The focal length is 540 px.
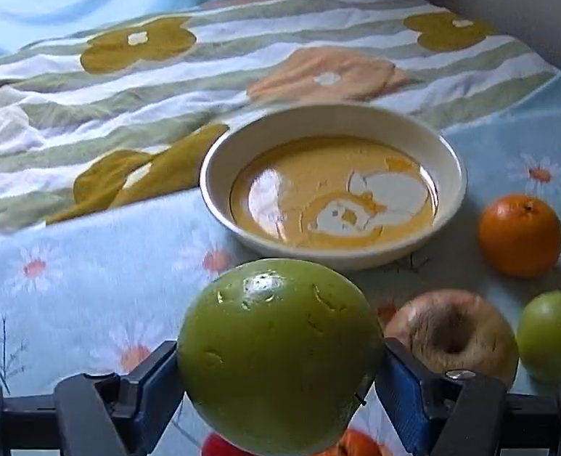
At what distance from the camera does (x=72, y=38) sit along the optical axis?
123.1cm

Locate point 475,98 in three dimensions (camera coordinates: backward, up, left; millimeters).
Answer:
(-876, 224, -337)

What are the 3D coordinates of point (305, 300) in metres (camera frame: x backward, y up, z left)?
(-0.122, -0.016, -0.006)

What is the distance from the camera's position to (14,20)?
55.83 inches

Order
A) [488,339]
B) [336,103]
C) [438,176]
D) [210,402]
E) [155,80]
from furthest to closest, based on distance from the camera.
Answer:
[155,80] → [336,103] → [438,176] → [488,339] → [210,402]

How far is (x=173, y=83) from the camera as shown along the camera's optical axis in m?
1.006

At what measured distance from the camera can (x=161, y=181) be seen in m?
0.741

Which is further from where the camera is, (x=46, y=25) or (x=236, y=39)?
(x=46, y=25)

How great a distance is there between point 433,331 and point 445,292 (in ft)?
0.083

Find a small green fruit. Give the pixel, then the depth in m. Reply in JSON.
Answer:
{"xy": [558, 335], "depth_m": 0.266}

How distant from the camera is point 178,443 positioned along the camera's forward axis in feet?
0.917

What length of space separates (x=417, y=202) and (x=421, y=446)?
0.328m

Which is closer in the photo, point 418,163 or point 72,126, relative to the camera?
point 418,163

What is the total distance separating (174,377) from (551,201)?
386mm

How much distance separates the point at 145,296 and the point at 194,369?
0.831ft

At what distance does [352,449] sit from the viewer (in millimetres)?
242

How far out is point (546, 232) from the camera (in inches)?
12.96

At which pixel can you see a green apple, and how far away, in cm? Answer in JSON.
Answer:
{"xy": [278, 357], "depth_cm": 11.6}

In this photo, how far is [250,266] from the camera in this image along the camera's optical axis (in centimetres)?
13.5

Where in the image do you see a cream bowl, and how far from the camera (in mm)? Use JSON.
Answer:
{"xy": [450, 168], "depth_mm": 406}
